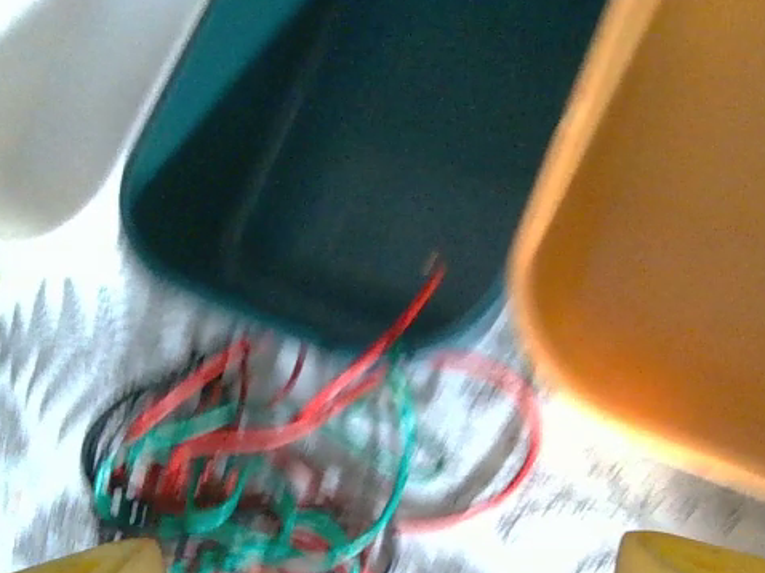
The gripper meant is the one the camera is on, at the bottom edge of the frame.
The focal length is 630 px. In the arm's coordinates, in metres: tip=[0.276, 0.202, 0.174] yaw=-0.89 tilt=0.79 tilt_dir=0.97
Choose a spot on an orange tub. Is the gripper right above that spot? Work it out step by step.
Orange tub: pixel (701, 260)
Where the gripper would land: (502, 541)
Offset right in the picture ≈ 0.086 m
Offset up in the picture ≈ 0.103 m
Picture right, in the arm's axes = (cos(yaw), sin(yaw)) = (cos(-0.89), sin(-0.89)) = (0.629, -0.777)
Picture up, in the arm's axes = (-sin(yaw), cos(yaw)) = (0.777, 0.629)
Move = offset right * picture right + offset up * picture up = 0.086 * (0.629, -0.777) + 0.103 * (0.777, 0.629) = (0.134, -0.002) m
Goal = tip + move = (0.276, 0.202) + (0.134, -0.002) = (0.410, 0.200) m
Distance to move = sqrt(0.134^2 + (-0.002)^2) = 0.134 m
Lined up (within 0.02 m)? 0.134 >= 0.02, so no
